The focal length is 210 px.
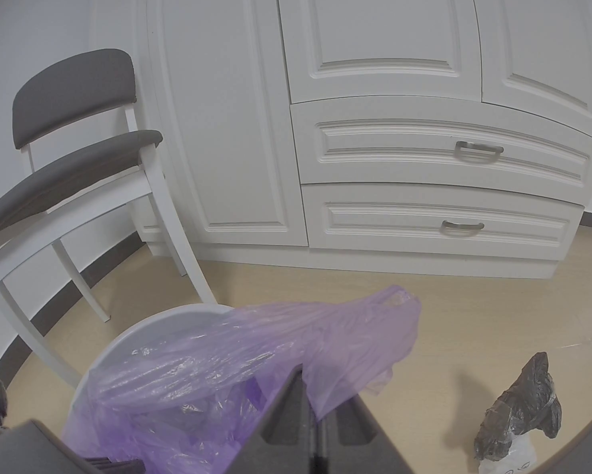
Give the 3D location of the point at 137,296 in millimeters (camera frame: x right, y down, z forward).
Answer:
(-578, 201, 628)

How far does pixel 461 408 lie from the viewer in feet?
0.69

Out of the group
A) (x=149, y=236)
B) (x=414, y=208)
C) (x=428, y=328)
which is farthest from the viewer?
(x=149, y=236)

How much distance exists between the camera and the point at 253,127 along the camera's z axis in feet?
1.52

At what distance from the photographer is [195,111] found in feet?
1.57

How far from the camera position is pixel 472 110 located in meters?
0.29

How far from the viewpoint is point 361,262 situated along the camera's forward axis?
56.0 centimetres

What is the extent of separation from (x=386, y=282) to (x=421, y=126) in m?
0.39

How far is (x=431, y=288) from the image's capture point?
0.47 metres

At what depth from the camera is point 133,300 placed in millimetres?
612

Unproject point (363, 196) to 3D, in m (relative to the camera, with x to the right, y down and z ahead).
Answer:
(0.155, -0.095, 0.465)

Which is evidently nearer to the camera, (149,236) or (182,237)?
(182,237)

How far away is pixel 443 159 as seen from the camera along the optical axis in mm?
360

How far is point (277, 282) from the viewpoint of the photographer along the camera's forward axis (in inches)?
23.63

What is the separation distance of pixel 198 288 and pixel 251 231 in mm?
274

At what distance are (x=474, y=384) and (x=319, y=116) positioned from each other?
606 mm

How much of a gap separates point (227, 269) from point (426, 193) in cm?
63.6

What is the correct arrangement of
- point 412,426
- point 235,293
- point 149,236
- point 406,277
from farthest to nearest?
point 149,236 → point 235,293 → point 406,277 → point 412,426

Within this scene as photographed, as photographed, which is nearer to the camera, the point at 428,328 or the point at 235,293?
the point at 428,328

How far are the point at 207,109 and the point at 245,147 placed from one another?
0.482ft

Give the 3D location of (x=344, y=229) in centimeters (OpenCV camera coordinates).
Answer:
(12.5, -2.0, 52.6)

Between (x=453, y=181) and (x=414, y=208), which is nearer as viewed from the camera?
(x=453, y=181)

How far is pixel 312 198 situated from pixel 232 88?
1.079ft
